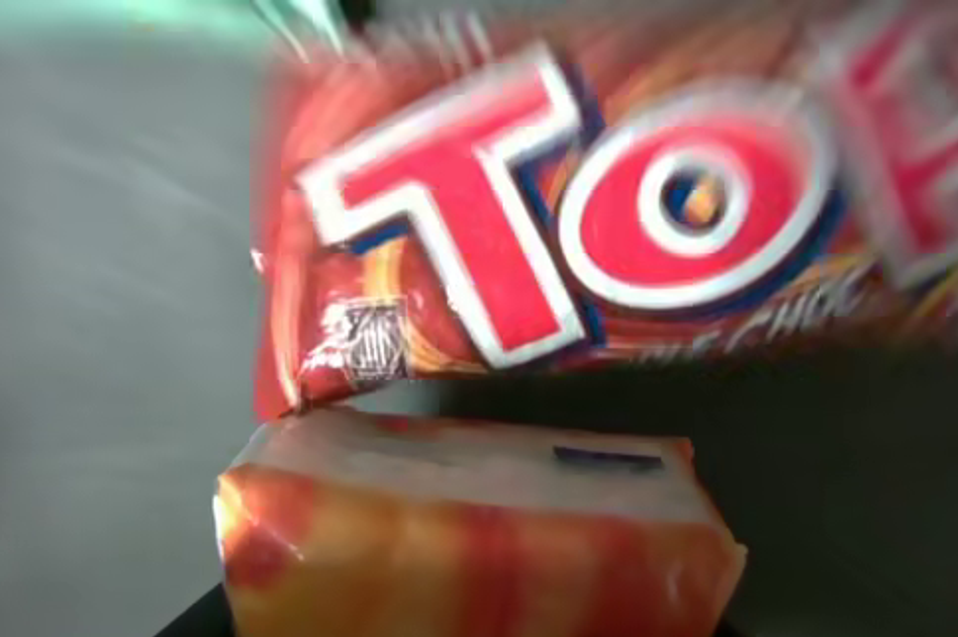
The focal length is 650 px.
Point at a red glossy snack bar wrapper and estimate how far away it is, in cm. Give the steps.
Location: (481, 566)
Edges: (224, 560), (743, 560)
Span in the image = 743 - 224 = 519 px
Real span ≈ 5.0 cm
Depth = focal length * real span / span in the image = 650 * 5.0 / 519 = 6.3 cm
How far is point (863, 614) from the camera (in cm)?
12.6
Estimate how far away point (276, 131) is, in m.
0.103
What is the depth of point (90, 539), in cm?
13.0
